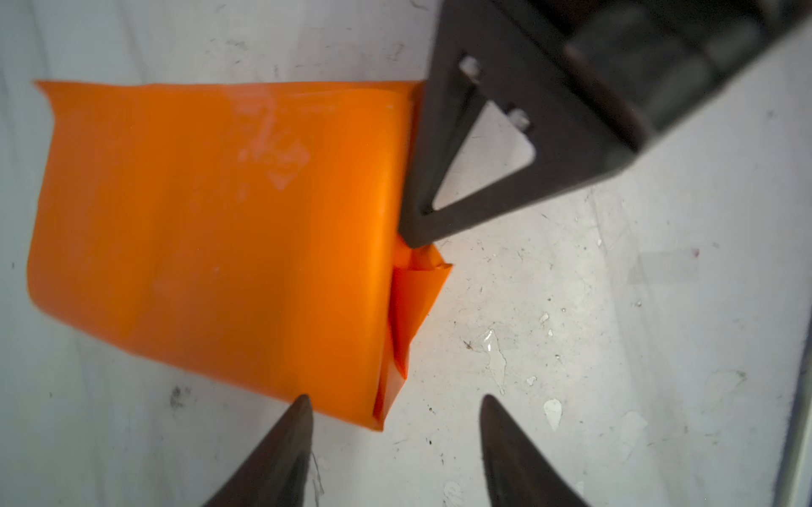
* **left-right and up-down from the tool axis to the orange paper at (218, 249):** 79 mm left / 31 mm up
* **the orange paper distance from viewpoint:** 128 mm
